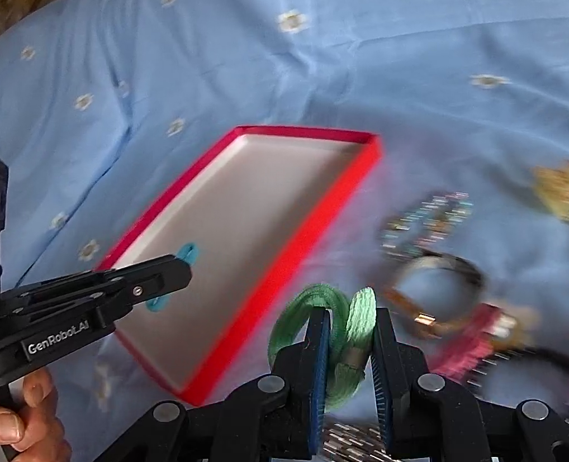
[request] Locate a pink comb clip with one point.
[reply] x=483, y=343
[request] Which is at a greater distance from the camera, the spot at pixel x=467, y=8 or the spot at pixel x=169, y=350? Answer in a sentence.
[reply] The spot at pixel x=467, y=8 is the more distant one.
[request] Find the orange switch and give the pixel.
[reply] No orange switch in view, so I can't say.
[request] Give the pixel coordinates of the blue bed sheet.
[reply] x=450, y=29
